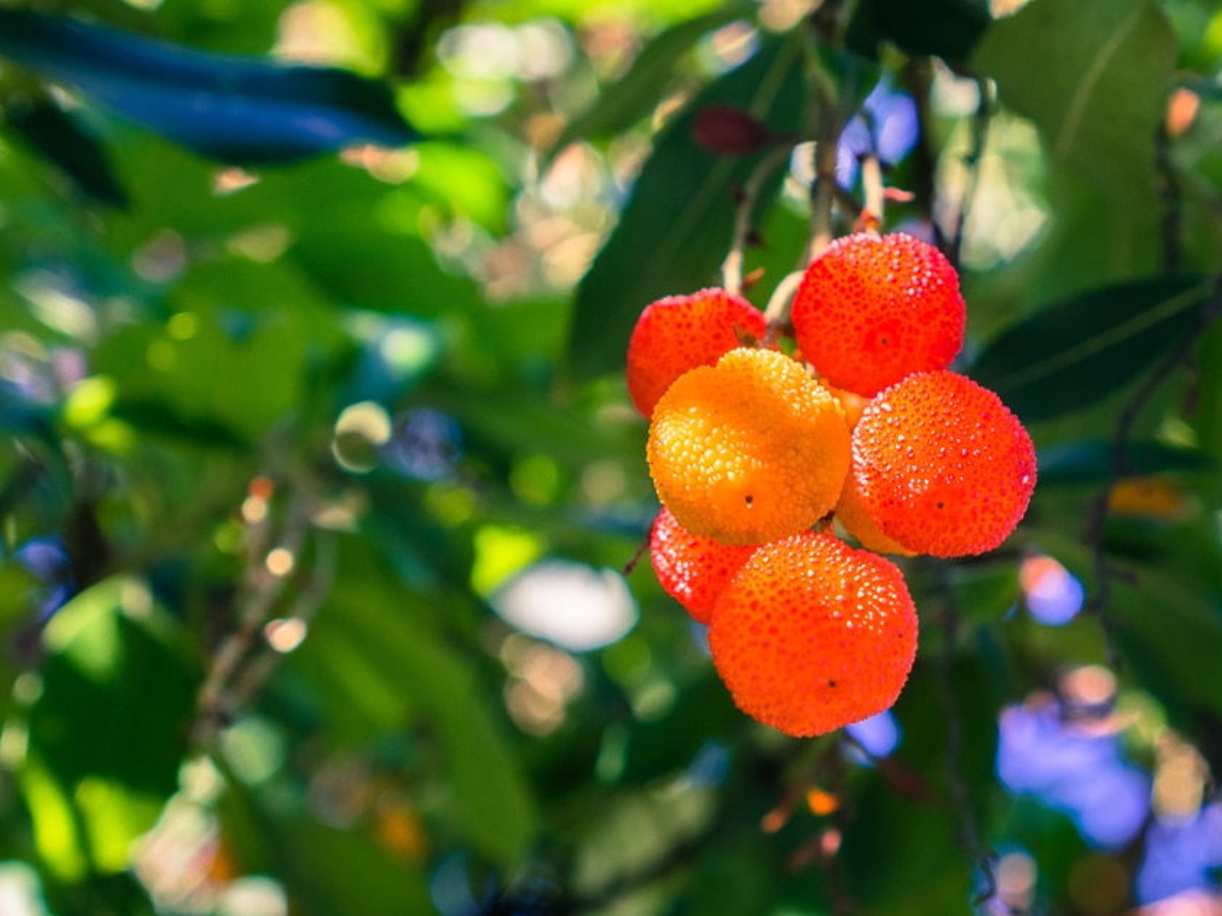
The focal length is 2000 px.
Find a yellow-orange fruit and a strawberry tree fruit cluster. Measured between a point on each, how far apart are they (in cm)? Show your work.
Yellow-orange fruit: pixel (813, 635), depth ≈ 17.7 cm
Strawberry tree fruit cluster: pixel (818, 473), depth ≈ 18.2 cm
Gap in the image plane ≈ 1.4 cm
Depth gap = 18.2 - 17.7 = 0.5 cm
Total distance = √(gap in the image plane² + depth gap²) = √(1.4² + 0.5²) = 1.5 cm
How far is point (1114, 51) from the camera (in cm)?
24.8
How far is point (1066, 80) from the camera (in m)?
0.251
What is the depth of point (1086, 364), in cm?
26.7
